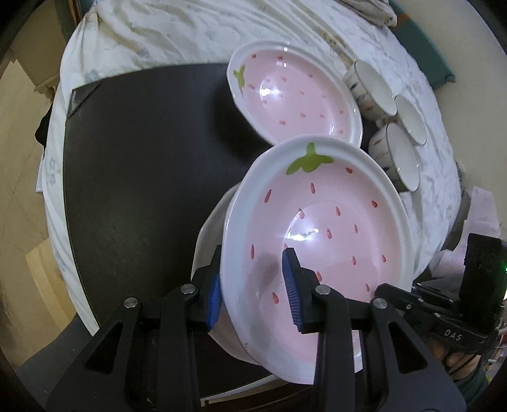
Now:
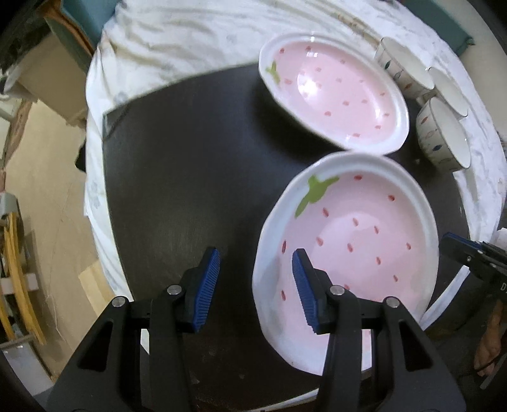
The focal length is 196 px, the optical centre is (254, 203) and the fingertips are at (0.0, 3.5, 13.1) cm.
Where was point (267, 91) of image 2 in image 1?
[229, 93]
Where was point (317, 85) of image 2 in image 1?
[278, 94]
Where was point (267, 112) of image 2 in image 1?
[225, 114]
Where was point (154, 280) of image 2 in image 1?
[102, 265]
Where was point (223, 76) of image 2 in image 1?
[192, 71]
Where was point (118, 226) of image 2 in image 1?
[71, 208]
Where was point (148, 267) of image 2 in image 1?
[98, 253]
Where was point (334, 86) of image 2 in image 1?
[295, 97]
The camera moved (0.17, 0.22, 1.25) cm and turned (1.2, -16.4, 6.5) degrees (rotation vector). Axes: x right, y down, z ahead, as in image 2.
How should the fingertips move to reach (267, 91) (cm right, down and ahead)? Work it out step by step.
Same point in image 1: (229, 93)
Lens distortion: too large to triangulate
Depth ≈ 19.6 cm
Right of the camera ≈ 1.4 cm
Down from the camera ≈ -12.7 cm
From the fingertips = (right, down, depth) - fingertips = (1.4, -12.7, 19.6) - (0.0, 3.5, 13.1) = (1.4, -16.2, 6.5) cm
Between the fingers? no
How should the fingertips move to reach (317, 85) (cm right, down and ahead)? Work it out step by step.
Same point in image 1: (278, 94)
Lens distortion: too large to triangulate
Depth ≈ 19.0 cm
Right of the camera ≈ 7.2 cm
Down from the camera ≈ -13.8 cm
From the fingertips = (right, down, depth) - fingertips = (7.2, -13.8, 19.0) - (0.0, 3.5, 13.1) = (7.2, -17.3, 5.9) cm
Between the fingers? no
